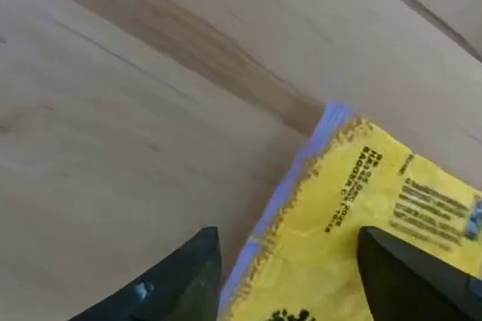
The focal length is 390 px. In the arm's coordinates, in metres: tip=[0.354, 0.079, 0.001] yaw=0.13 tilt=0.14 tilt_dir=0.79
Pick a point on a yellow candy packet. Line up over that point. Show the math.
Yellow candy packet: at (320, 268)
Where the gripper would land: (301, 248)
Error right in the image ≈ 0.005 m
Error up in the image ≈ -0.006 m
Image right, in the arm's axes = (cos(yaw), sin(yaw)) = (cos(0.13), sin(0.13)) = (0.992, 0.130)
Image up, in the arm's axes = (-sin(yaw), cos(yaw)) = (-0.130, 0.992)
Move = error right × image right + error up × image up = 0.005 × (0.992, 0.130) + (-0.006) × (-0.130, 0.992) = (0.006, -0.005) m
Goal = tip + move = (0.354, 0.079) + (0.006, -0.005) = (0.360, 0.074) m
Distance to move = √(0.006² + (-0.005)²) = 0.008 m
Lined up before moving (within 0.02 m)? 0.008 < 0.02, so yes
